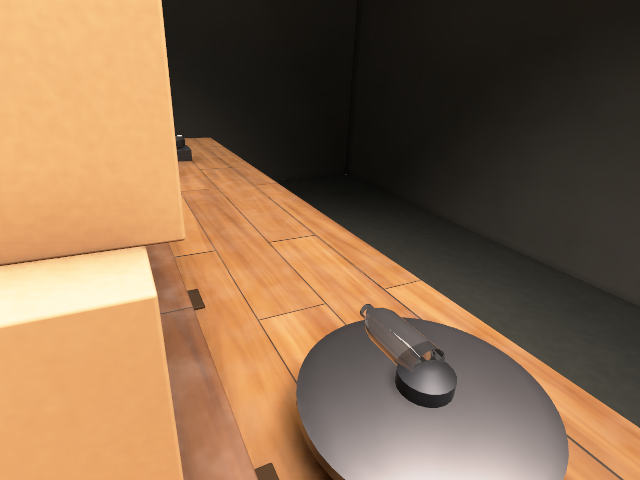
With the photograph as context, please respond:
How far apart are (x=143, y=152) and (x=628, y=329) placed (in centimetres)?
230.8

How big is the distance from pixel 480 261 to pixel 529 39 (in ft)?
4.532

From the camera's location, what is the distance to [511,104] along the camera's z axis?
2499mm

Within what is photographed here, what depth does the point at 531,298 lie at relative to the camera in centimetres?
205.2

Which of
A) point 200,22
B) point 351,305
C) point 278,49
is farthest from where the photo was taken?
point 278,49

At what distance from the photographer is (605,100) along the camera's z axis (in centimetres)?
202.4

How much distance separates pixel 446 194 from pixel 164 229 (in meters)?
3.139

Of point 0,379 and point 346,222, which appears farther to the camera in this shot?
point 346,222

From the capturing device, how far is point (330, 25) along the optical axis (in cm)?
372.5

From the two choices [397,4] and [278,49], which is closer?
[397,4]

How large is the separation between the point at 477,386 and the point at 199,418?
23.8cm

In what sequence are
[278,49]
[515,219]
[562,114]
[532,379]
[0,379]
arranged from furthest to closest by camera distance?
[278,49], [515,219], [562,114], [532,379], [0,379]

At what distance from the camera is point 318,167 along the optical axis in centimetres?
424.3

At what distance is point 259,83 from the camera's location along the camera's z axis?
362.0 cm

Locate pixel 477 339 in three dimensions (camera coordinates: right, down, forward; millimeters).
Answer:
(164, 104, 400)

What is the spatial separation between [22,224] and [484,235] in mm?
2991

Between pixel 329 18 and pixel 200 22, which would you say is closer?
pixel 200 22

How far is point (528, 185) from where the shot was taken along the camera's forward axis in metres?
2.476

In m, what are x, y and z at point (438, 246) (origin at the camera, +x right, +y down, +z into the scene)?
(0.813, 0.045, 2.637)

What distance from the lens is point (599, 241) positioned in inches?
84.64

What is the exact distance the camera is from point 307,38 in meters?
3.670

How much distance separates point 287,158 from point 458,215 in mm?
1869

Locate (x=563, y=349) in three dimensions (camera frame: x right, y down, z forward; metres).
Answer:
(1.055, 0.474, 1.666)
